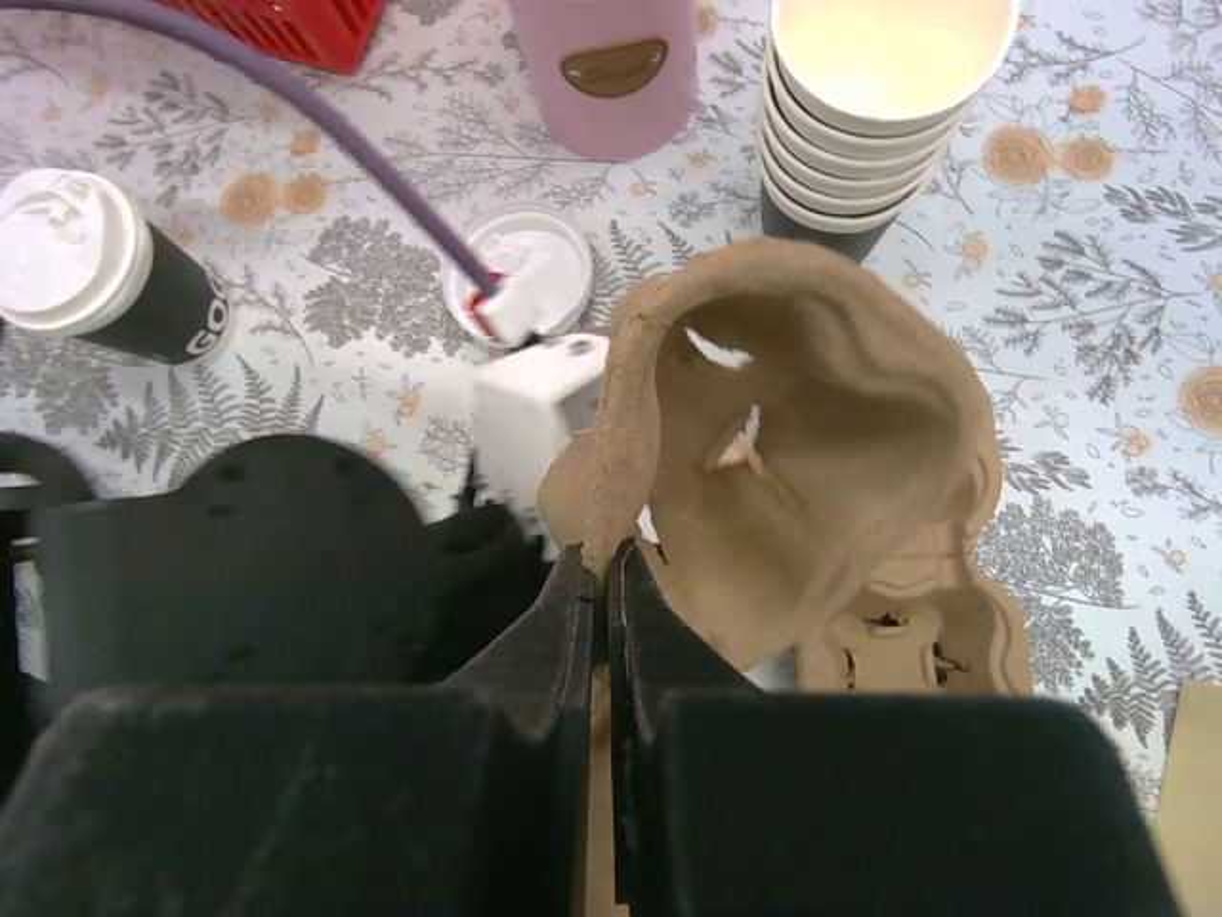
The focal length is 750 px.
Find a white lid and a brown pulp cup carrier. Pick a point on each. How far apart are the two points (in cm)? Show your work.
White lid: at (73, 237), depth: about 37.9 cm
Brown pulp cup carrier: at (816, 539), depth: about 19.6 cm
Offset in the image plane: about 35.6 cm
Depth offset = 37.9 - 19.6 = 18.3 cm
Straight-line distance = sqrt(offset in the image plane^2 + depth offset^2) = sqrt(35.6^2 + 18.3^2) = 40.0 cm
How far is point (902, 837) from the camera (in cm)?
3.0
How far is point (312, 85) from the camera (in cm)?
51.6
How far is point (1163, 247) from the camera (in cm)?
43.3
